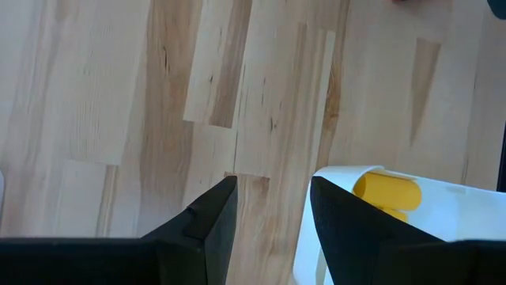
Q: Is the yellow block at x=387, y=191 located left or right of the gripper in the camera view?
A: Right
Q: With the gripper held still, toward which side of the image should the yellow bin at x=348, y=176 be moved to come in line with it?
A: Left
